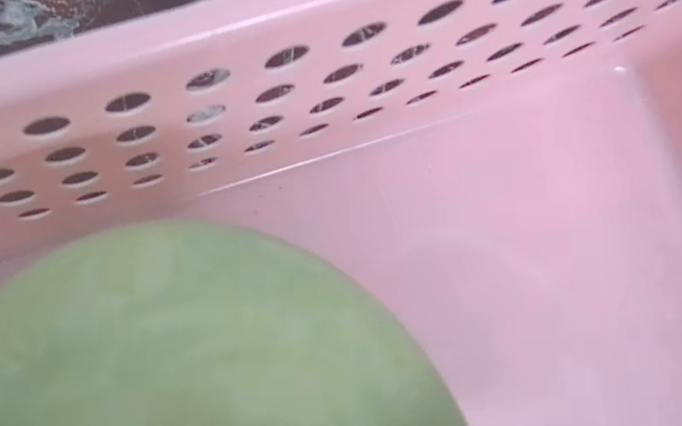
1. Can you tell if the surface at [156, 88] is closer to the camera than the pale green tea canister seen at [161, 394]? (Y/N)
N
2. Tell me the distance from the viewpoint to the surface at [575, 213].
approximately 19.0 centimeters
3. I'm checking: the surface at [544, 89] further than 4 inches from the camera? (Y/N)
Y
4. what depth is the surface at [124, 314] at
approximately 7.0 centimeters
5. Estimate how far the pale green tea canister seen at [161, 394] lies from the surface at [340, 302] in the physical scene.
approximately 2.6 centimeters
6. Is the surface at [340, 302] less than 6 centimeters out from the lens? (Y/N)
N
